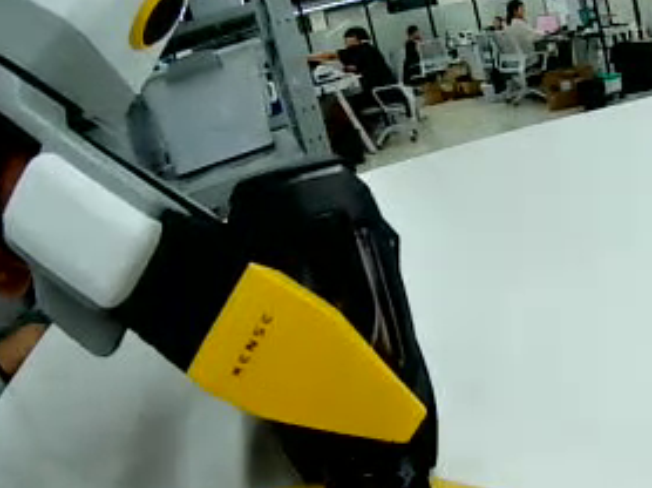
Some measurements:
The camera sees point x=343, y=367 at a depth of 11.1cm.
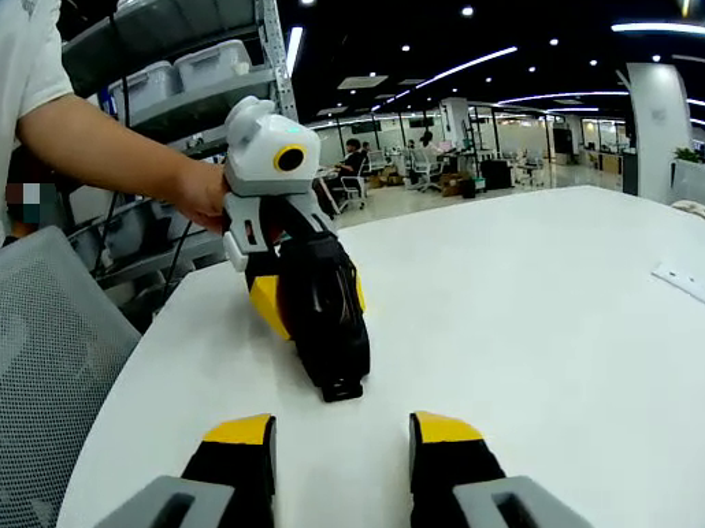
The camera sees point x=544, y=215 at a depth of 44.3cm.
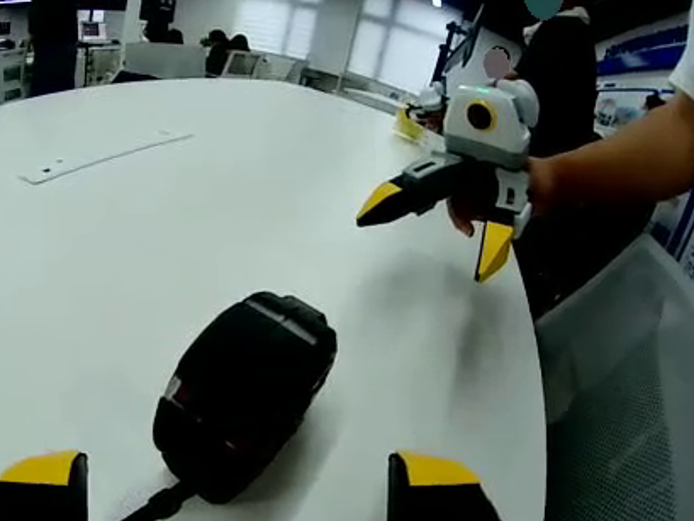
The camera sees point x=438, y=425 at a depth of 21.8cm.
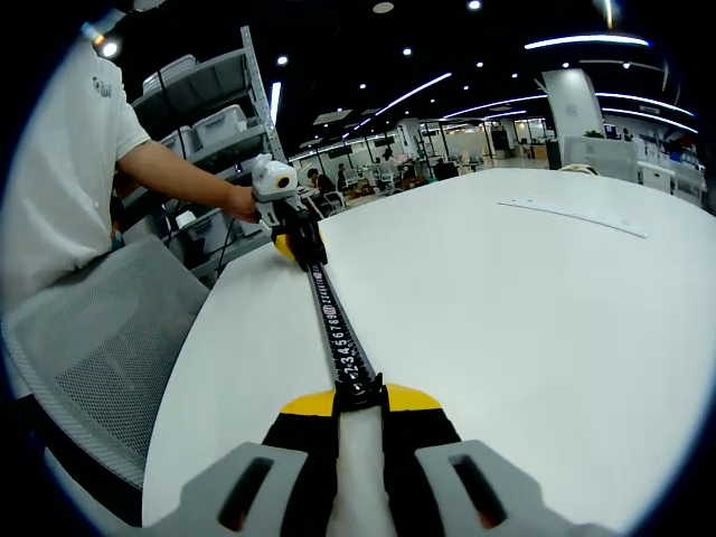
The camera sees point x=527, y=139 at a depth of 428.9cm.
